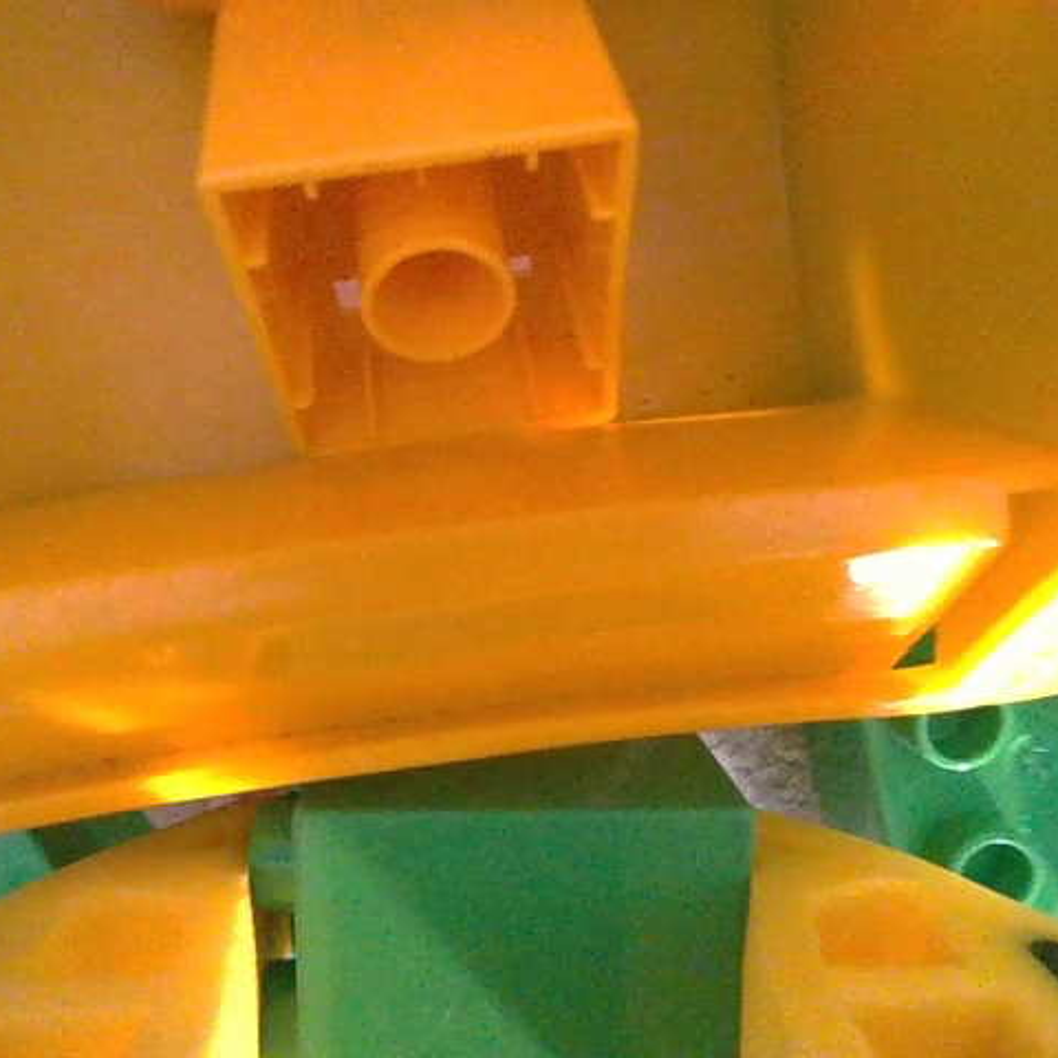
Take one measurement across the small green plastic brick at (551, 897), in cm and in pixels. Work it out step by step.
True span ≈ 3.8 cm
Edges: (296, 897), (748, 897)
Span in the image = 748 - 296 = 452 px
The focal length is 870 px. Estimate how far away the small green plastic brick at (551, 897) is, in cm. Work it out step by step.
Distance from the camera = focal length × true span / span in the image = 870 × 3.8 / 452 = 7.3 cm
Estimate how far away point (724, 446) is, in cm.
6.3
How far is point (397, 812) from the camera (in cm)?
7.2
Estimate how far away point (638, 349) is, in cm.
9.2
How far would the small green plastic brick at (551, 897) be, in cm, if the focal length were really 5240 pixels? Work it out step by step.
Distance from the camera = focal length × true span / span in the image = 5240 × 3.8 / 452 = 44.1 cm
